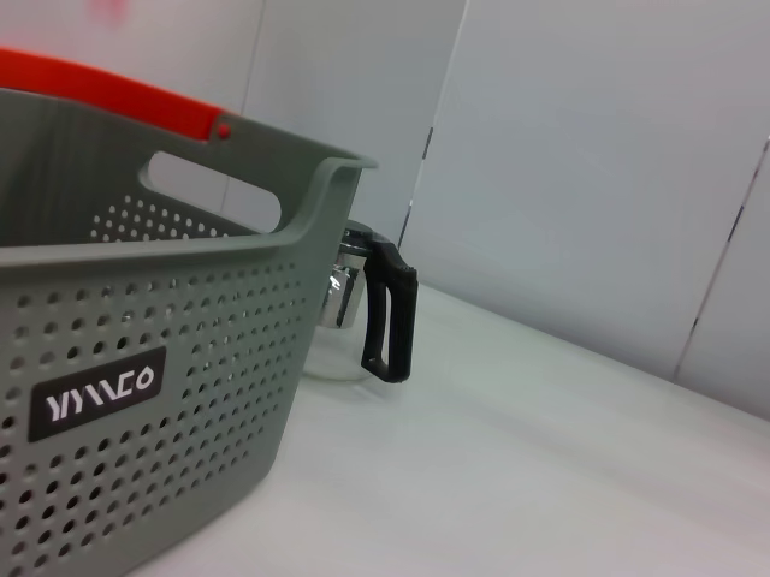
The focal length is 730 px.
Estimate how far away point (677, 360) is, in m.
0.883
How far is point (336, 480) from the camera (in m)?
0.453
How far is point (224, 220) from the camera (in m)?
0.460
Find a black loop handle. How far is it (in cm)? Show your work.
Pixel: (386, 269)
Endpoints: (387, 381), (392, 244)
Size in the image = √((392 - 387)² + (381 - 244)²) = 137 px
True size ≈ 10.8 cm
Distance = focal length × true size / size in the image = 730 × 10.8 / 137 = 57.5 cm
